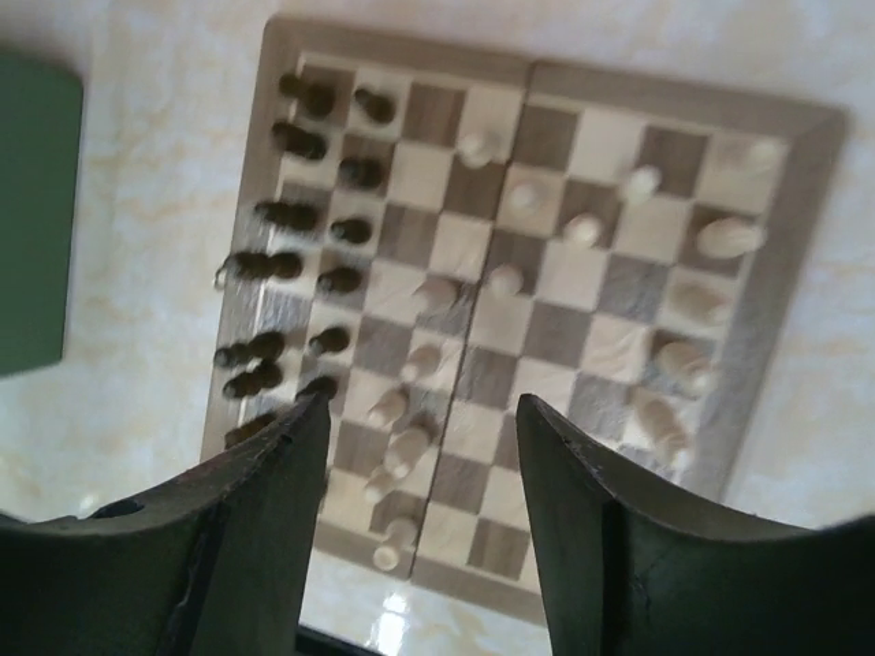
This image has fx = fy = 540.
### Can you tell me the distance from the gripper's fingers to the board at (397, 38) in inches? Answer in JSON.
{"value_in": 8.1}

